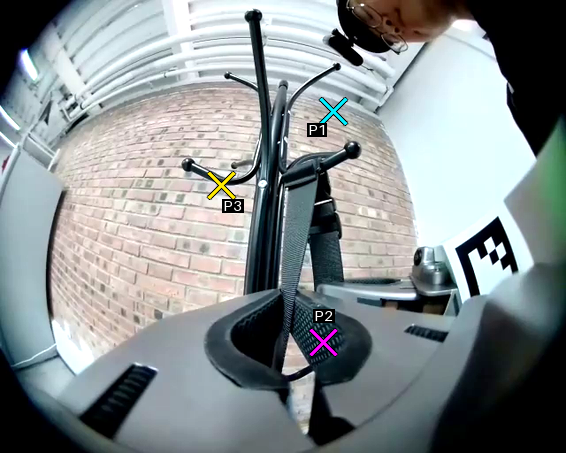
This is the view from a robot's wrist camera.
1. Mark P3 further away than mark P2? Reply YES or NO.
YES
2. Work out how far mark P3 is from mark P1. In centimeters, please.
~98.7 cm
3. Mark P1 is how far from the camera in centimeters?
~79.4 cm
